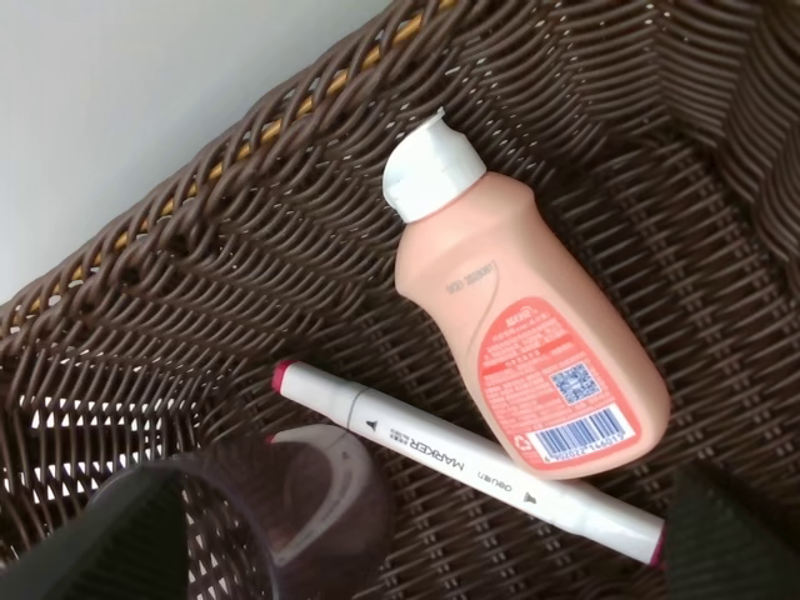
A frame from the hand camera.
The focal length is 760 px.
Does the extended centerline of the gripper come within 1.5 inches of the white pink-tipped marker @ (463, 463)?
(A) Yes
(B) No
B
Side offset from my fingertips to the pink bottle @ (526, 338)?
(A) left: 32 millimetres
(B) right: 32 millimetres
B
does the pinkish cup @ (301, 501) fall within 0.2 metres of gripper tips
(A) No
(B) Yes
B
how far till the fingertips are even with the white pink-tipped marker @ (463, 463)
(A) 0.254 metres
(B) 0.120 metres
B
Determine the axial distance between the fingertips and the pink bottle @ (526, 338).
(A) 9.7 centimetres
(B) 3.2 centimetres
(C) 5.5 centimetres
A
